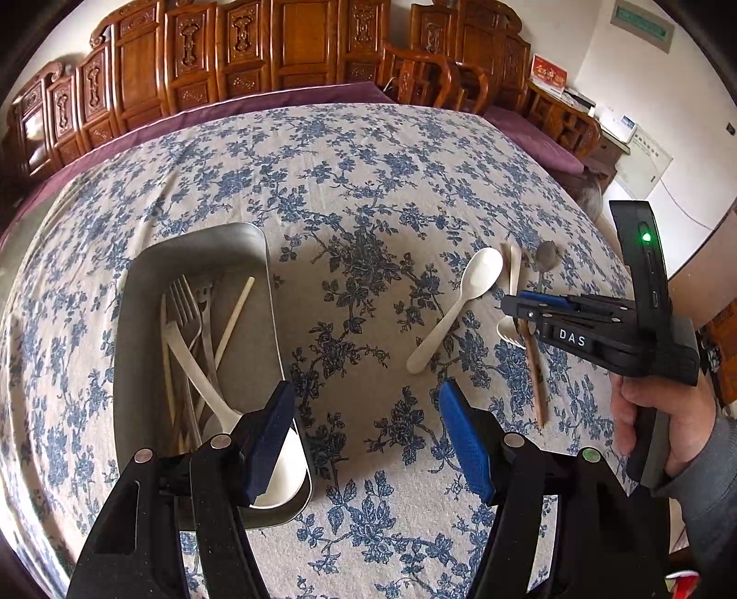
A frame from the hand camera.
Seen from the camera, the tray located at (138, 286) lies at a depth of 17.4 centimeters.
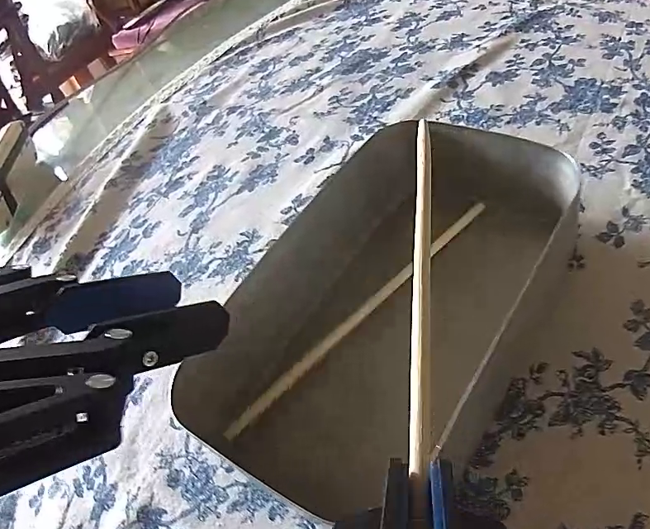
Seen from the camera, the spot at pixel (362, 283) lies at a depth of 28.7 centimeters.
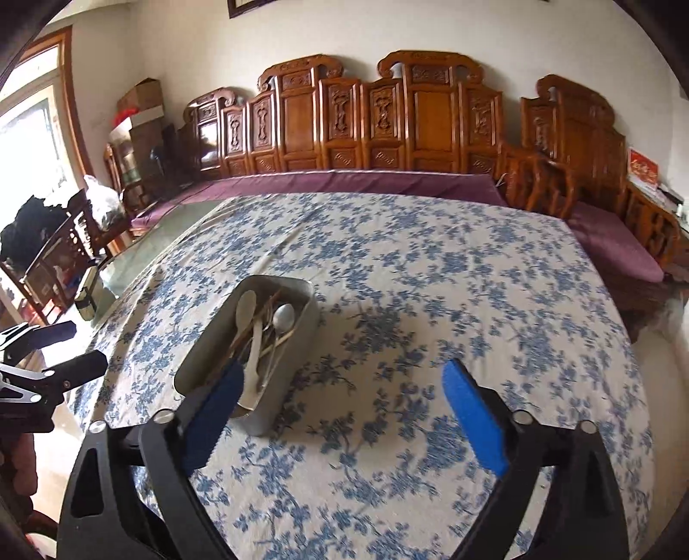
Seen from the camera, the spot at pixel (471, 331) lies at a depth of 32.9 centimeters.
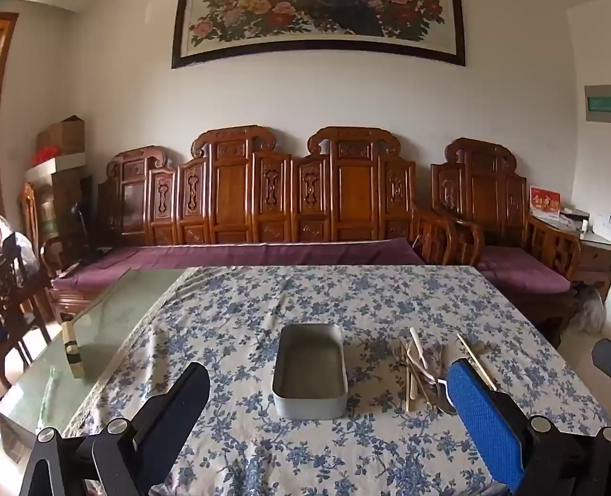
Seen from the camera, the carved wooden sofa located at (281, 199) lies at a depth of 164.7 centimeters.
